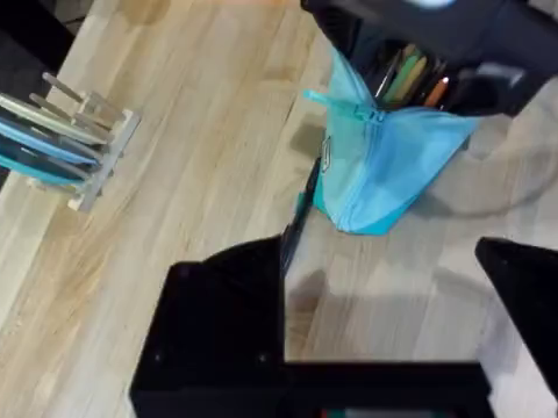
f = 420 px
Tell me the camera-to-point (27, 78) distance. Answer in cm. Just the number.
178.6
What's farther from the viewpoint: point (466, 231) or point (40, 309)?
point (40, 309)
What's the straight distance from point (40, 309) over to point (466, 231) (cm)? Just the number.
44.0
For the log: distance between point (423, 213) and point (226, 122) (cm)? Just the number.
22.9
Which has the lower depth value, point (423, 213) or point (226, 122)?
point (423, 213)
